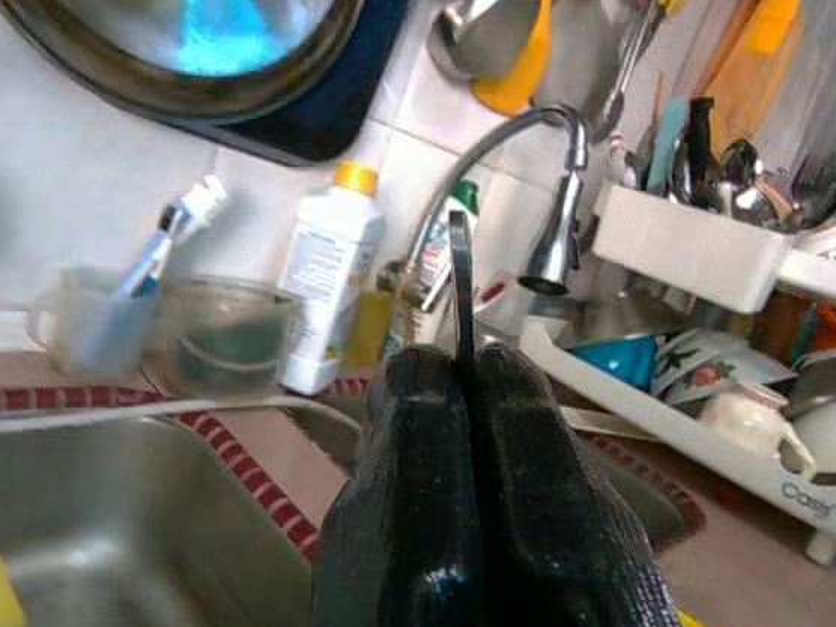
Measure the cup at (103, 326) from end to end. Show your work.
True span ≈ 9.4 cm
Opposite edges: (30, 307), (145, 338)
Span in the image = sqrt((145 - 30)^2 + (338 - 307)^2) = 119 px
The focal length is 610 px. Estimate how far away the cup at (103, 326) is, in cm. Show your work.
Depth = focal length * true span / span in the image = 610 * 9.4 / 119 = 48.2 cm
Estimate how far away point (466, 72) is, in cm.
65.5
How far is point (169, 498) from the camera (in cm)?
49.4
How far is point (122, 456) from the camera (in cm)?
48.2
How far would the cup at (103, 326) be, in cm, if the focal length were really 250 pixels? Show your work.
Depth = focal length * true span / span in the image = 250 * 9.4 / 119 = 19.7 cm
